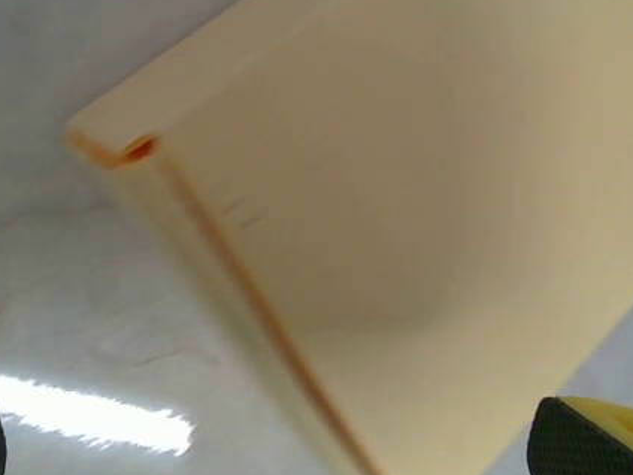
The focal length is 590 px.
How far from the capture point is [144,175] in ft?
0.25

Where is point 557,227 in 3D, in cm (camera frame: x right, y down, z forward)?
(4.9, -0.2, 12.5)

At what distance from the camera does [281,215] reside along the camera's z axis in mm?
88

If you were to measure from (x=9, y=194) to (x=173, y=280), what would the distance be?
0.04 metres

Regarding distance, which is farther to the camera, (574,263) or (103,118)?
(574,263)

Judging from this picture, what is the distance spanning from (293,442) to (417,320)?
6.5 cm

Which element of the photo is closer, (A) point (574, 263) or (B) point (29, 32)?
(B) point (29, 32)

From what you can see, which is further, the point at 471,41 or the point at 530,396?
the point at 530,396

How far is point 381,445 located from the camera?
0.11 m

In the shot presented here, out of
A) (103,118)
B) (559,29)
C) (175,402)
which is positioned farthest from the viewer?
(175,402)

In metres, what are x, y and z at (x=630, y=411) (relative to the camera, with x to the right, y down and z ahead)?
(0.044, 0.024, 0.088)

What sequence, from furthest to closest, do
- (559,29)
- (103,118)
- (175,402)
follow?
1. (175,402)
2. (559,29)
3. (103,118)

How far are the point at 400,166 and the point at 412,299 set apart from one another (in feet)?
0.08

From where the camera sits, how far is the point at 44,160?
0.10 metres

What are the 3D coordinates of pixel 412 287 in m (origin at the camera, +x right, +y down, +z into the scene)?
(0.017, 0.009, 0.106)

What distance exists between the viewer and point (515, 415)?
131 millimetres

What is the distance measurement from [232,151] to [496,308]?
66mm

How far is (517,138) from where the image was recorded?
11.2cm

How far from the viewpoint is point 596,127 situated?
0.408ft

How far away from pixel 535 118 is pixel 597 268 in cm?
4.1

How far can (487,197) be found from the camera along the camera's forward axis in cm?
11.2

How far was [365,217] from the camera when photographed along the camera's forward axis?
97 millimetres

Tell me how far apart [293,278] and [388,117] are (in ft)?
0.10
